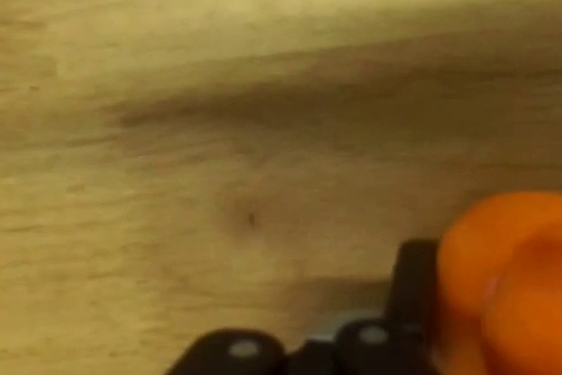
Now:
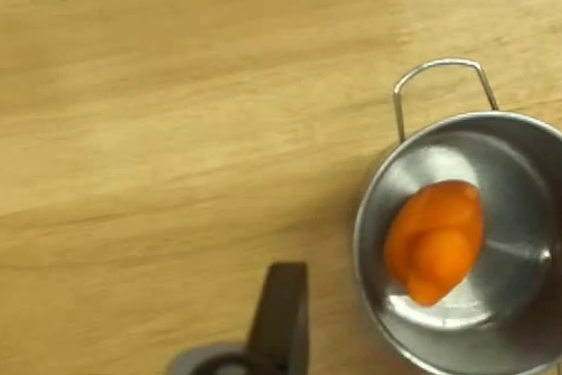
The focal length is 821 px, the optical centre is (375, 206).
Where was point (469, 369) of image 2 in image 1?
out of view
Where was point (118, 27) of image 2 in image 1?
out of view
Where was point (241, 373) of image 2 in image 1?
on the gripper
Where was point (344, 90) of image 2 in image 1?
out of view
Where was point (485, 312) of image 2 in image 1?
out of view
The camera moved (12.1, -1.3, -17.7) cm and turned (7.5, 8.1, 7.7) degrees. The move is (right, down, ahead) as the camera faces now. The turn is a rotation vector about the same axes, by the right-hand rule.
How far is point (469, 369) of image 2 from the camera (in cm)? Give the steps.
In image 1: out of view, so can't triangulate
Depth by eye ~ 31.3 cm
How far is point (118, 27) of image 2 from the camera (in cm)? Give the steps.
In image 1: out of view, so can't triangulate
Depth by eye ~ 33.2 cm
